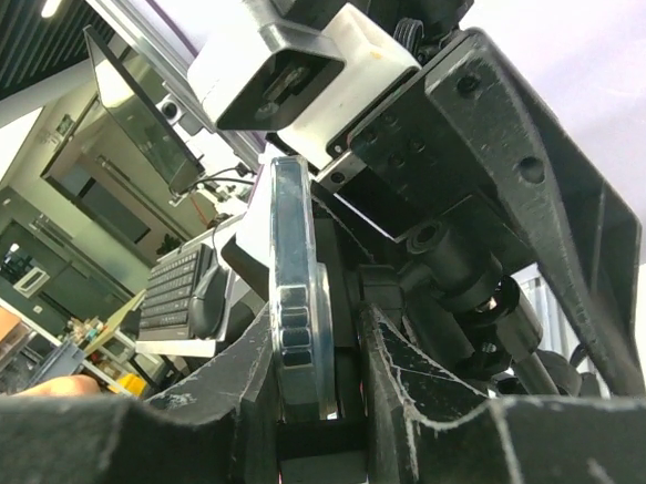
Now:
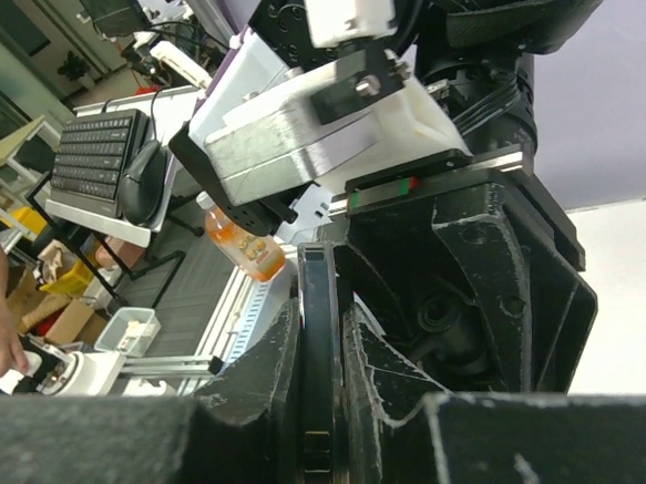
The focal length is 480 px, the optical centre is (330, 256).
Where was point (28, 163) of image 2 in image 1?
[130, 329]
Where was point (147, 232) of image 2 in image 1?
[213, 342]
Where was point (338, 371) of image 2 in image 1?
moved
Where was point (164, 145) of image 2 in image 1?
[224, 267]
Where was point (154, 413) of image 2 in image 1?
on the gripper
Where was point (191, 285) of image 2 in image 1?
hidden
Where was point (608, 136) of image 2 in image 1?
[644, 188]
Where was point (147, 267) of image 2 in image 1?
hidden
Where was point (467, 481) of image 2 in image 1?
on the gripper
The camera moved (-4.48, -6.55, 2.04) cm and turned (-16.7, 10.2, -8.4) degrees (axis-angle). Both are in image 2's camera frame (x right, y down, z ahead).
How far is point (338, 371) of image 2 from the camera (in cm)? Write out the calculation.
In image 1: it moved, so can't triangulate
Estimated depth ~ 11.4 cm
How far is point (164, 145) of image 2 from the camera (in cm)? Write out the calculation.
In image 1: (224, 267)
Lens distortion: small
With the camera's turn undone = (224, 267) rotated by (16.7, -10.2, 8.4) degrees = (133, 96)
Disparity in y = 96 - 145 = -49 px
Pixels from centre = 96 - 256 = -160 px
Depth = (focal length * move down - pixels from centre * move ahead) / disparity = (480 * (-6.55) - (-160) * 2.04) / (-49) = (-3144 - (-326.4)) / (-49) = -2817.6 / (-49) = 57.5 cm
